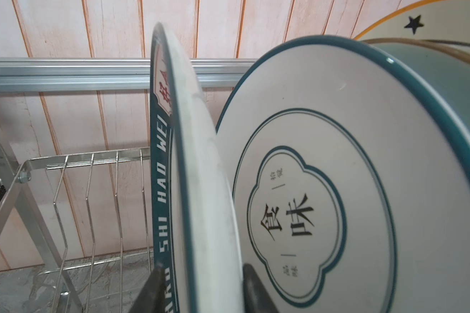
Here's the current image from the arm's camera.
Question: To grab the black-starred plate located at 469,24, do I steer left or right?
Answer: right

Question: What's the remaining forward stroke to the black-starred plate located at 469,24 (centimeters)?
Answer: 8.7 centimeters

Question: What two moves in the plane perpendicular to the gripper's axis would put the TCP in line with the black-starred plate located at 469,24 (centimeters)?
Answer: right by 14.8 centimeters and up by 8.3 centimeters

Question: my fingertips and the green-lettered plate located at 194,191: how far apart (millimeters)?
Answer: 45 millimeters

